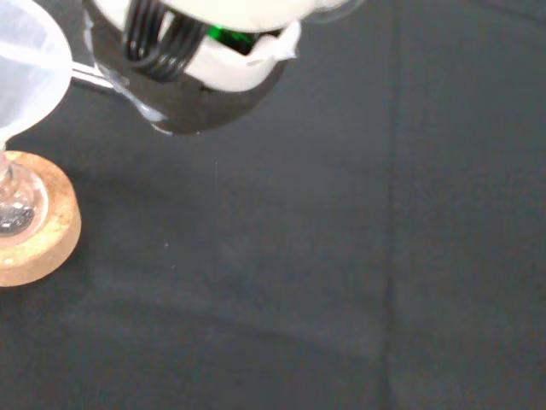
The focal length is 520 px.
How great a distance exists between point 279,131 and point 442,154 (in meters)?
0.140

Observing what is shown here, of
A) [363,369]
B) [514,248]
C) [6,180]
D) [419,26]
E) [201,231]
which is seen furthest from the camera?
[419,26]

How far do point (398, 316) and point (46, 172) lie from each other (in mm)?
246

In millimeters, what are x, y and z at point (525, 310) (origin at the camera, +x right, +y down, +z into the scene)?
(180, 76, 380)

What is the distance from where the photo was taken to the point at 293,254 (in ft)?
1.188

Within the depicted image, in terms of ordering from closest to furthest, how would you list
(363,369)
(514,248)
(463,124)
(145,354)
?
(145,354)
(363,369)
(514,248)
(463,124)

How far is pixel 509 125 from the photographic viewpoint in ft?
1.561

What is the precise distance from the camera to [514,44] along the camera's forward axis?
0.540 meters

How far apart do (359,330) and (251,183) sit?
0.129m

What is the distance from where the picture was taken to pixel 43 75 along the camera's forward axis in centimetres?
22.2

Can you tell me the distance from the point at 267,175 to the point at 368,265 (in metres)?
0.100

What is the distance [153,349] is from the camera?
0.310 meters

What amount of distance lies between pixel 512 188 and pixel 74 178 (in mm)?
343

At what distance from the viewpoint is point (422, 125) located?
1.483 feet

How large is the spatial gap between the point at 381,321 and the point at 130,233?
17.7cm

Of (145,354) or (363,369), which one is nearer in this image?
(145,354)

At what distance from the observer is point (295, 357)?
0.326 meters

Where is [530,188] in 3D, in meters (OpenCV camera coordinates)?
(0.214, -0.015, 0.442)

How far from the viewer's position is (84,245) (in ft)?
1.093

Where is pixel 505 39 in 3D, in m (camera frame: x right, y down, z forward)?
(0.236, -0.171, 0.541)

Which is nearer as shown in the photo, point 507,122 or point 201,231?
point 201,231

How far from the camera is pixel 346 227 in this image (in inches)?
15.08
